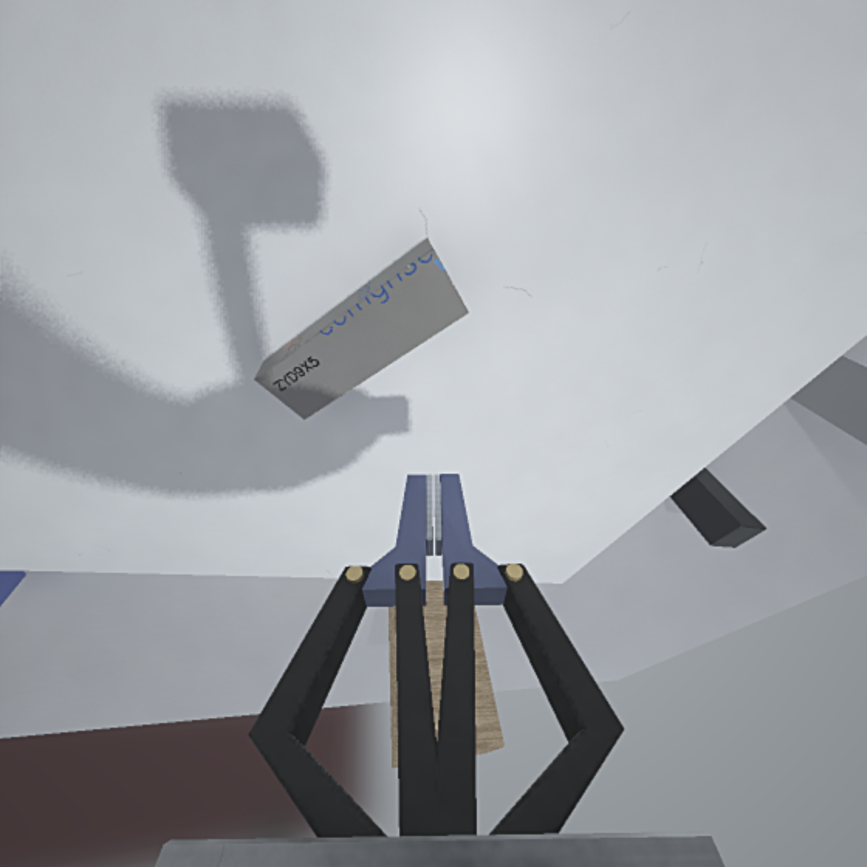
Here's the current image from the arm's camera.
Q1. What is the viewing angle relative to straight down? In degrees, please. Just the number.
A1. 42

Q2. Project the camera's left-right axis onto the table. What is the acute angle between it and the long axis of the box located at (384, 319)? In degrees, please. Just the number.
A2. 32

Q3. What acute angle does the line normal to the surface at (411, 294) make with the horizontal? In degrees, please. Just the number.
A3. 90

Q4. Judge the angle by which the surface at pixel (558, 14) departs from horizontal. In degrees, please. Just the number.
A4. 0

